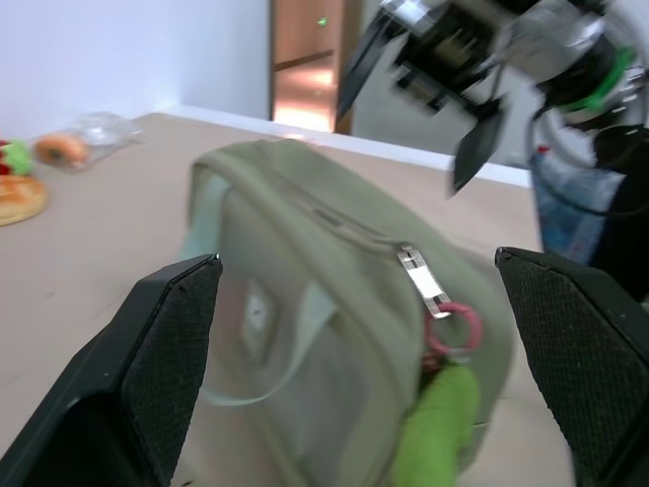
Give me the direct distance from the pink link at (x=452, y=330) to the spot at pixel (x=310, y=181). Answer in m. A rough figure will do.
0.11 m.
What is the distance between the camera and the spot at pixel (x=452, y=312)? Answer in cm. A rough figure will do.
17 cm.
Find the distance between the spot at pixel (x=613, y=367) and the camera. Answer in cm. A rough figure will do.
6 cm.
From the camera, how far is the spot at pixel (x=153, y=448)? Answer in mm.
63 mm.
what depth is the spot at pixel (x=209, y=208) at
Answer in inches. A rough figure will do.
9 in.
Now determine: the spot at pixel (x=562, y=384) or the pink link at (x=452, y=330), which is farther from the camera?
The pink link at (x=452, y=330).
